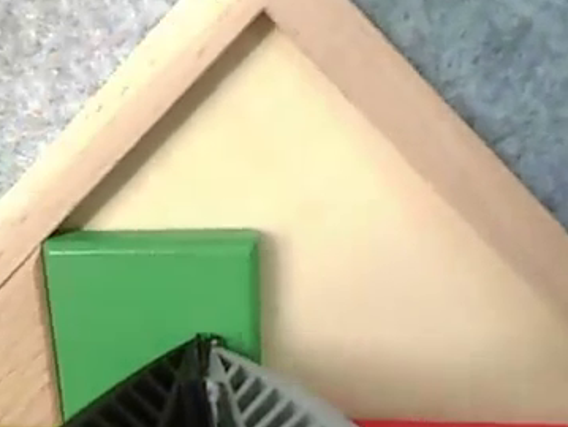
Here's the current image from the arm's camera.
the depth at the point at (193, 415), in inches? 4.4 inches
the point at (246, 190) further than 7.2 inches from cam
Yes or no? no
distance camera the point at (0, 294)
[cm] 11.8 centimetres
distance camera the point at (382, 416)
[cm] 13.3 centimetres
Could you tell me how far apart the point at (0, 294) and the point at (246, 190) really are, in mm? 45 millimetres
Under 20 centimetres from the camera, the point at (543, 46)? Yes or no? yes
